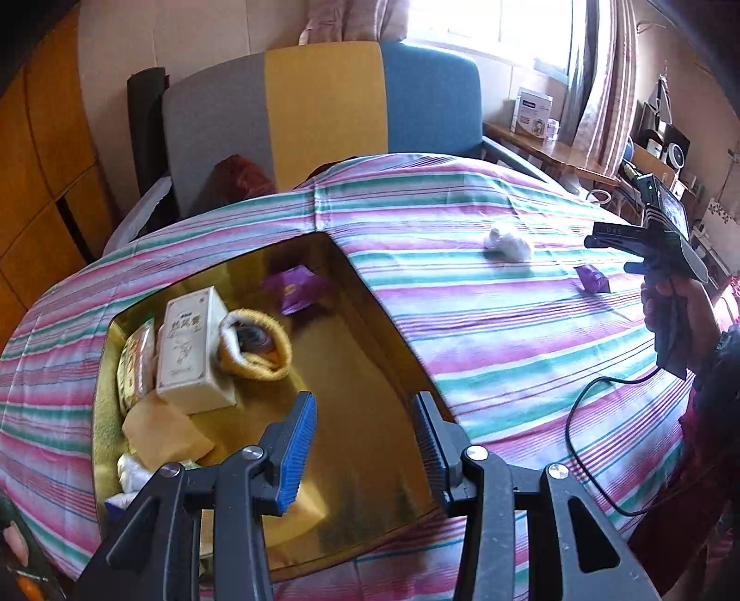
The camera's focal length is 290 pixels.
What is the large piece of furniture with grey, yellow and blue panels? It looks like a sofa with a padded, multicoloured back.
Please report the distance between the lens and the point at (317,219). 40.5cm
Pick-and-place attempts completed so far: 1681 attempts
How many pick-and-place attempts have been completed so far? 1681 attempts
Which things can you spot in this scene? I can see a striped tablecloth, a gold tray holding a white box and packets, a sofa, curtains, a window, a black gripper and a hand holding a black device.
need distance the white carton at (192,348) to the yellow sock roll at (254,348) 5.7cm
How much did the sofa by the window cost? The photo doesn't show what the sofa cost, so I can't tell.
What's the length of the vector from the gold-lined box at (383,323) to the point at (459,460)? 15.6cm
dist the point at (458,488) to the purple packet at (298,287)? 22.8cm
